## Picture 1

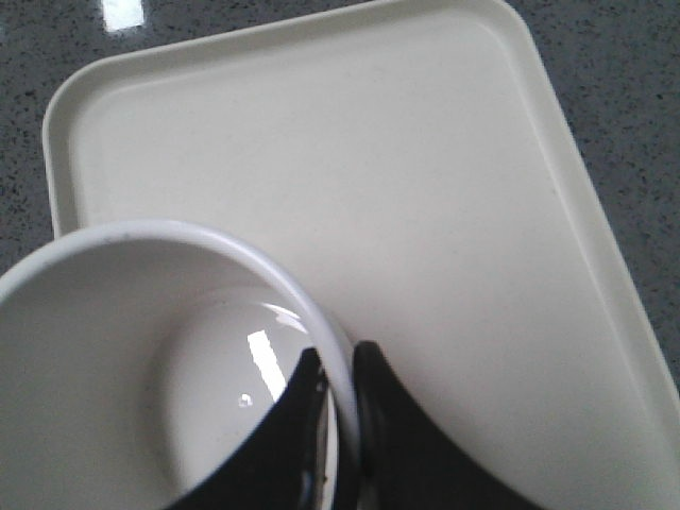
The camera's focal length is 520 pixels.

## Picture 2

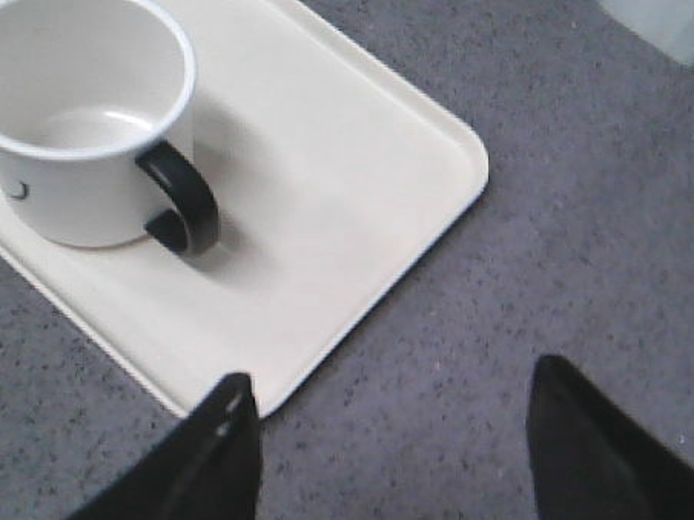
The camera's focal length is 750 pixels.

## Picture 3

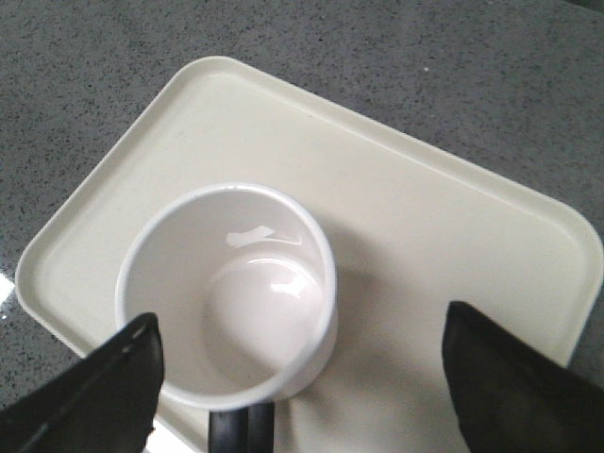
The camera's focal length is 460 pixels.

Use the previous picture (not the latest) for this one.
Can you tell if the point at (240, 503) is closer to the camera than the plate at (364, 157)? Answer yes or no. yes
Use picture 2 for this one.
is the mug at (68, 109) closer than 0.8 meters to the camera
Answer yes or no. yes
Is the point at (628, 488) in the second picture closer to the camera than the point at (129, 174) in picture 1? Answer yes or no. yes
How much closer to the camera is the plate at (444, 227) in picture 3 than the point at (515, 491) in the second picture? 0.062 meters
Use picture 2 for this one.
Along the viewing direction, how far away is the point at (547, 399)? around 0.104 meters
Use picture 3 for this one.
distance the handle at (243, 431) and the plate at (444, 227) around 0.160 meters
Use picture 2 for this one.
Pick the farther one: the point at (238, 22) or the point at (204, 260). the point at (238, 22)
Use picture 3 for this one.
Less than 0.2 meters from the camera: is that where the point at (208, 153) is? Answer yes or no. no
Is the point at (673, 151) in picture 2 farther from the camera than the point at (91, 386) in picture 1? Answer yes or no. yes
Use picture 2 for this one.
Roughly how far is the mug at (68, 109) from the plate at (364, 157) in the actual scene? around 0.153 meters
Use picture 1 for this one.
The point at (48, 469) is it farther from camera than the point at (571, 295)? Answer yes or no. no
